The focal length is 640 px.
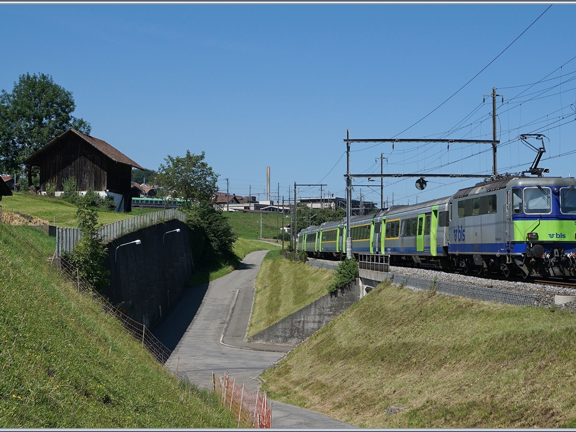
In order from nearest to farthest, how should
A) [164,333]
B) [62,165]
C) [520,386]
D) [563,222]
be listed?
[520,386], [563,222], [164,333], [62,165]

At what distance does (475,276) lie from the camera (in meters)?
26.2

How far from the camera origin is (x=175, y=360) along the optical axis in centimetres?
3355

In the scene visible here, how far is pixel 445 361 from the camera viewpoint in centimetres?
1735

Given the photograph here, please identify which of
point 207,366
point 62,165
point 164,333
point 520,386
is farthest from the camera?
point 62,165

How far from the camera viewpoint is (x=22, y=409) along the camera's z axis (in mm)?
8705

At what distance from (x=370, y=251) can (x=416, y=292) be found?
15.5 metres

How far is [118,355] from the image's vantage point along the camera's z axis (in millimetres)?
15198

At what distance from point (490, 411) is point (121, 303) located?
21032 millimetres

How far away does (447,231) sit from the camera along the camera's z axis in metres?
27.7

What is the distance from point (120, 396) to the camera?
1156 centimetres

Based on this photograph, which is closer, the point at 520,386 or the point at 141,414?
the point at 141,414

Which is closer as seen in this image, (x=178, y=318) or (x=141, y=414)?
(x=141, y=414)

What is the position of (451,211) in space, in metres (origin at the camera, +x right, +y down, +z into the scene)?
(6.92, -0.17, 26.89)

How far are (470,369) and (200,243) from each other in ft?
186

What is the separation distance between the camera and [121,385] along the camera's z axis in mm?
12345

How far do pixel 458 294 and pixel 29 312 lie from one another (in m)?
14.3

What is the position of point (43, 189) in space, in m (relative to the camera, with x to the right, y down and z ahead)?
(-24.58, -2.62, 64.26)

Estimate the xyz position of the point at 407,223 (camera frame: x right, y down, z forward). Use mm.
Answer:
(6354, 401, 33920)

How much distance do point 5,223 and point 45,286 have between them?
1046 centimetres

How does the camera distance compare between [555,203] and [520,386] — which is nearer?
[520,386]

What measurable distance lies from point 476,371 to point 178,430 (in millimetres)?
8912

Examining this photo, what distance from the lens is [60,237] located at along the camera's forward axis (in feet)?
82.5
